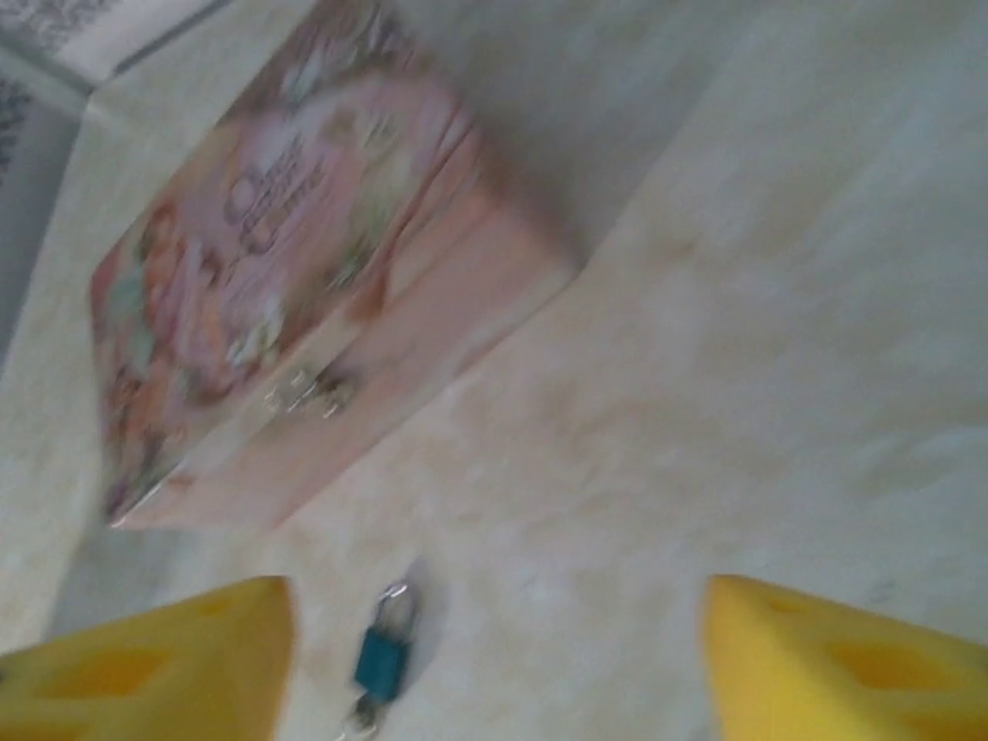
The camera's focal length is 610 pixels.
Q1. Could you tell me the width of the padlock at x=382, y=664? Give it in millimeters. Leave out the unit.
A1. 21

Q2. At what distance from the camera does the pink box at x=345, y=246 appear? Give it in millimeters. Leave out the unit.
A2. 239

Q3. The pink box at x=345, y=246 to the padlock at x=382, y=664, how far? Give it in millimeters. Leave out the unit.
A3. 181

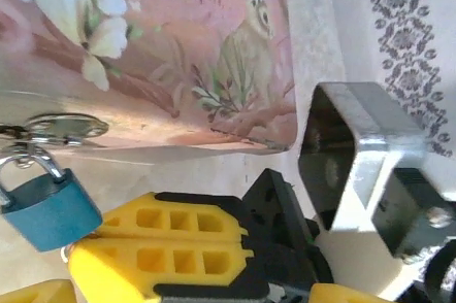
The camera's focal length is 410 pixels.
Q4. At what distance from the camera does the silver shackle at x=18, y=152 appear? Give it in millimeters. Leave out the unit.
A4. 113

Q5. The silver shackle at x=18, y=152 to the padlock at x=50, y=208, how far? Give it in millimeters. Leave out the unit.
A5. 23

